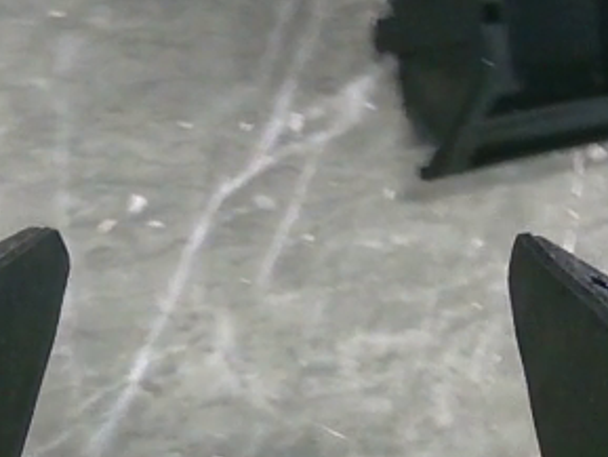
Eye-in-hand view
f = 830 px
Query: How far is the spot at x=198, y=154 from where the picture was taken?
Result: Approximately 30.4 cm.
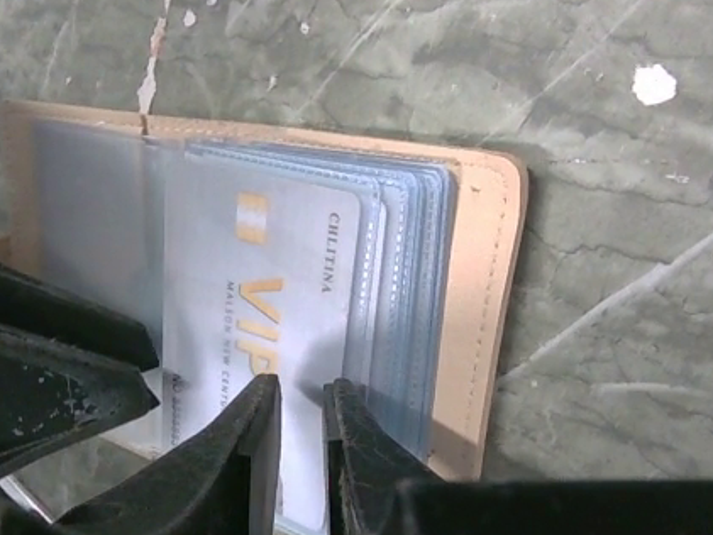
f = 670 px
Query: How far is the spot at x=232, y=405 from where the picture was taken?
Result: Approximately 12.1 cm.
